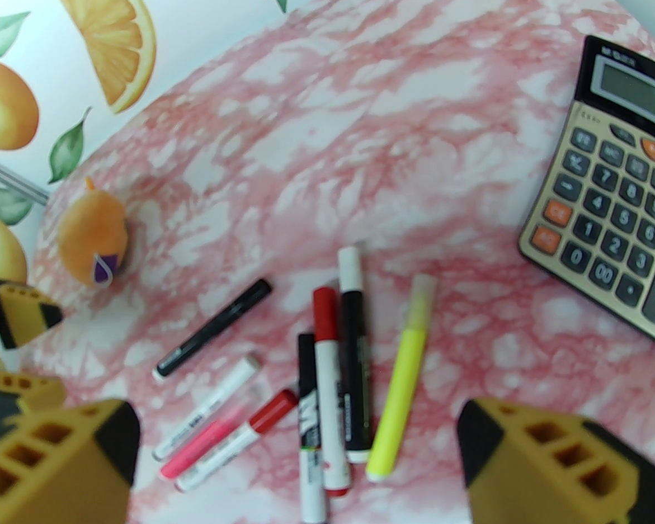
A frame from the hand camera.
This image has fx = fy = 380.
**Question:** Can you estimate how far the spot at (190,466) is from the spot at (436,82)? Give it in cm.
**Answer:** 38.8 centimetres

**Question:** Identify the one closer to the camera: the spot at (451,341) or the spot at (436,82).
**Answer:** the spot at (451,341)

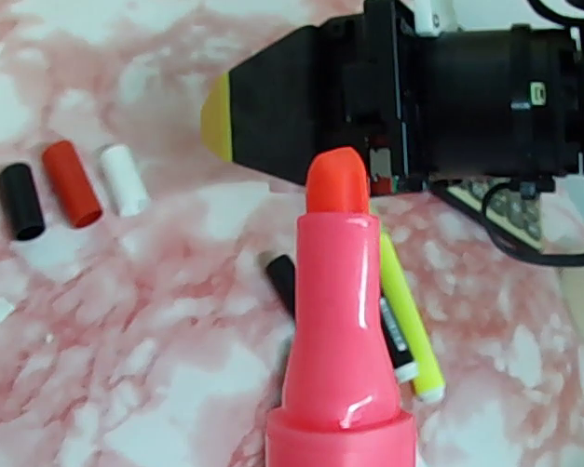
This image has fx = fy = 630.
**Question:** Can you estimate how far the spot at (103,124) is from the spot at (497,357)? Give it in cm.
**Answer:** 28.1 centimetres

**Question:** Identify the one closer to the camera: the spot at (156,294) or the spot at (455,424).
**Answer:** the spot at (156,294)

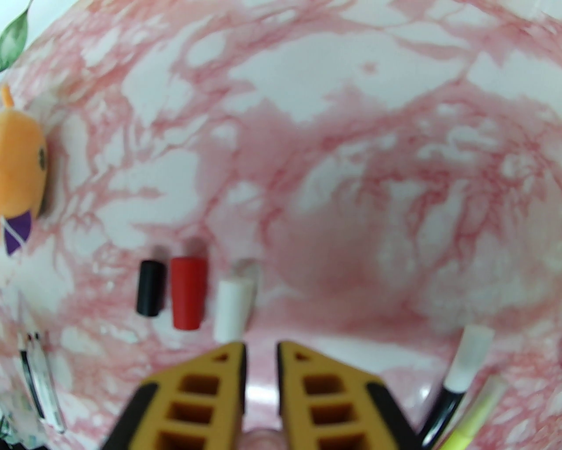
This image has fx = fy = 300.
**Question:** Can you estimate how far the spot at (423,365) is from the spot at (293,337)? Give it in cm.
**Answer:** 6.8 centimetres

